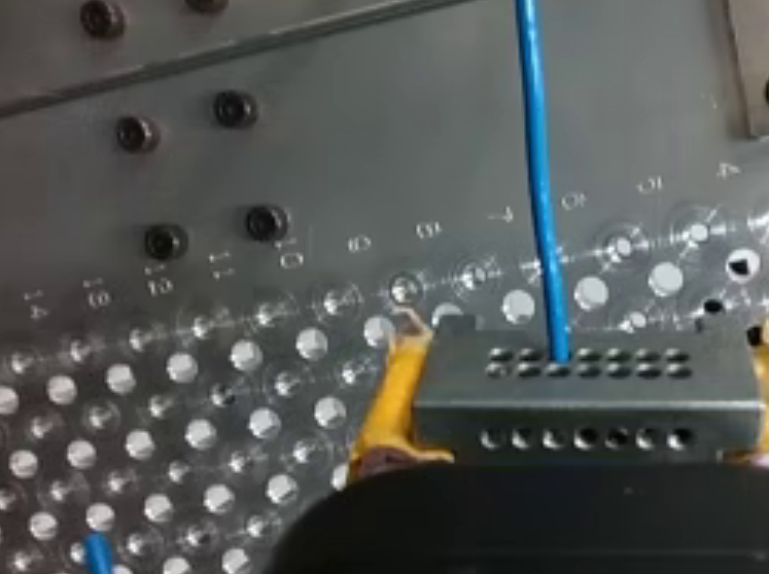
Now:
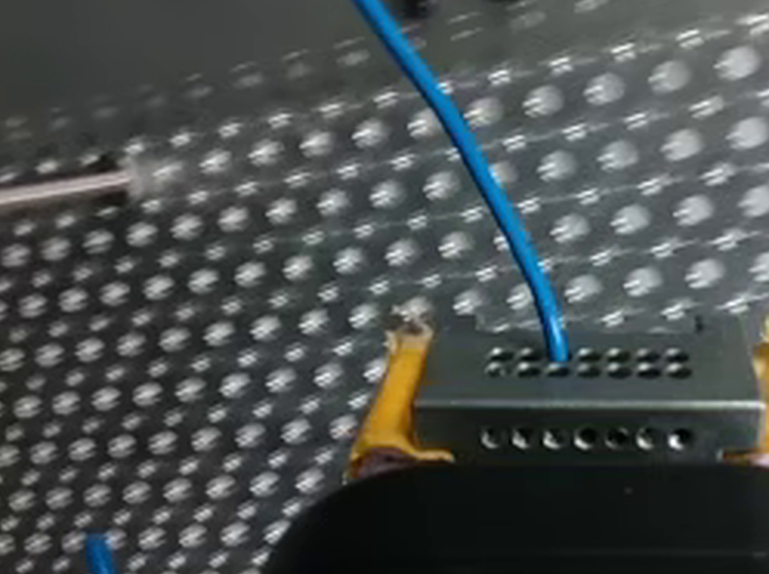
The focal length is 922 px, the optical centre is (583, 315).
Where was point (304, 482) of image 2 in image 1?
out of view
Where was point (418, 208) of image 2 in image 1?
[173, 460]
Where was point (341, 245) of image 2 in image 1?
[86, 501]
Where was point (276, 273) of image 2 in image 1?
[14, 532]
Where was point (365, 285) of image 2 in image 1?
[117, 544]
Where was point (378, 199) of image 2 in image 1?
[126, 450]
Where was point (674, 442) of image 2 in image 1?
moved
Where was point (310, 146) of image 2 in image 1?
[45, 394]
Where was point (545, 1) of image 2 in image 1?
[301, 242]
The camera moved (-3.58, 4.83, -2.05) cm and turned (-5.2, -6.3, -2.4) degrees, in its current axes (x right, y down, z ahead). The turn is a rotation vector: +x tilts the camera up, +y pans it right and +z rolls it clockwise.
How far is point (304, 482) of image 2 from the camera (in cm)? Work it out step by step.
In image 1: out of view, so can't triangulate
Depth ≈ 35.4 cm
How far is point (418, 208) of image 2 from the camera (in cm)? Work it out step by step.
In image 1: (173, 460)
Lens distortion: small
With the camera's turn undone = (173, 460) rotated by (5.2, 6.3, 2.4) degrees = (289, 357)
Parallax in y = 357 - 208 = 149 px
Pixels from centre = 357 - 315 = 42 px
Depth = (focal length · move down - pixels from centre · move ahead) / parallax = (922 · 4.83 - 42 · (-2.05)) / 149 = (4453.26 - (-86.1)) / 149 = 4539.36 / 149 = 30.5 cm
